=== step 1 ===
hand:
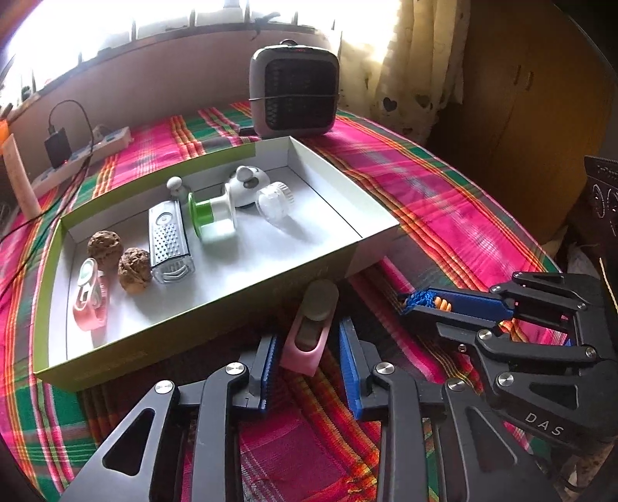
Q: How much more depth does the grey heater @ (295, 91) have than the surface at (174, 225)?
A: Around 9.9cm.
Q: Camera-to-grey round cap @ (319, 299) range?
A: Around 11.9cm.
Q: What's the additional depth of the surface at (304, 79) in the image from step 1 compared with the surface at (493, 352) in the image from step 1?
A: Around 15.6cm.
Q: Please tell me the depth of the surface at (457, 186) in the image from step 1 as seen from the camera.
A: Around 26.6cm.
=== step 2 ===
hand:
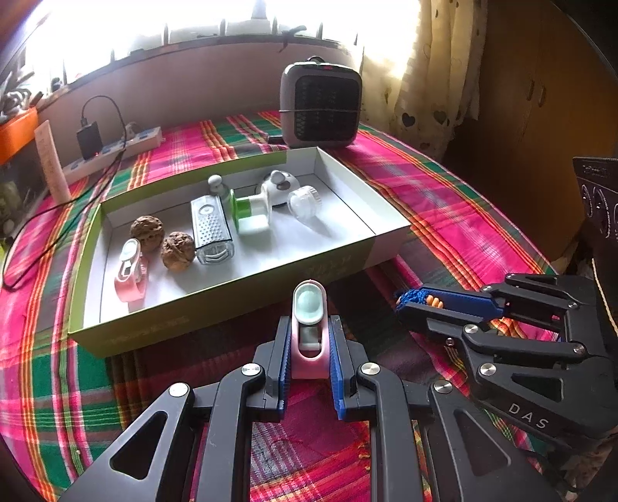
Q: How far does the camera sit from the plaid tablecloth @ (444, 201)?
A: Around 26.7cm.
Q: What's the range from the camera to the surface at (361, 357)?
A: Around 8.8cm.
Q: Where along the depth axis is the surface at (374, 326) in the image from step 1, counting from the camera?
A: Around 13.4cm.
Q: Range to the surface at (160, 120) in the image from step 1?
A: Around 37.6cm.
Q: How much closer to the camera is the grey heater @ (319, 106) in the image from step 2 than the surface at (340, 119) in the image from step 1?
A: 11.6cm.
